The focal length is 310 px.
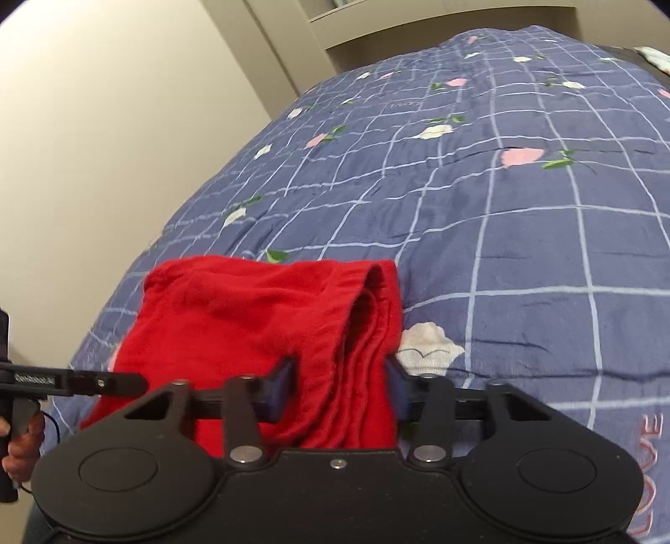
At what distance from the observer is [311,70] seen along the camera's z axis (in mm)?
1414

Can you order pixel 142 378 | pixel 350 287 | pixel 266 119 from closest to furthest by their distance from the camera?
pixel 350 287
pixel 142 378
pixel 266 119

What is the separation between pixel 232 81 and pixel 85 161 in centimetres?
98.5

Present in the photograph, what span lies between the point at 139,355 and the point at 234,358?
10.5cm

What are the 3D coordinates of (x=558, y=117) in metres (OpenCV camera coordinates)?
(0.241, -0.188, 0.243)

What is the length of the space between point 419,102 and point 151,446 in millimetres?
550

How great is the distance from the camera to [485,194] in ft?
0.689

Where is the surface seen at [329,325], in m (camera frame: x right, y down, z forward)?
(-0.004, 0.016, 0.136)

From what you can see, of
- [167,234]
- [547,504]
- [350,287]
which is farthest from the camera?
[167,234]

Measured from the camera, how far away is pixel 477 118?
310 millimetres

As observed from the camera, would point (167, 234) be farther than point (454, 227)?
Yes

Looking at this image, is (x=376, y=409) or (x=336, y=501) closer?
(x=336, y=501)

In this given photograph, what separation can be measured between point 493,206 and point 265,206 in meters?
0.272

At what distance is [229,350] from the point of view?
18.1 cm

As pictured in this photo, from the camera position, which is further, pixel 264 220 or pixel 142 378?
pixel 264 220

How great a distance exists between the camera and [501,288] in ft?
0.504

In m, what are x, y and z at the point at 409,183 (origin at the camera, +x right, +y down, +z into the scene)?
(0.066, -0.101, 0.281)

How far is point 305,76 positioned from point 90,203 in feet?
4.219

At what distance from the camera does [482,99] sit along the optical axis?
13.61 inches

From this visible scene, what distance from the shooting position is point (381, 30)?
1146 mm

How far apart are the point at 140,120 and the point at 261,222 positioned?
1261 mm

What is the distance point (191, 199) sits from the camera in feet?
1.853

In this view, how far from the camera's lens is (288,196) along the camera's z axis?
0.366 m
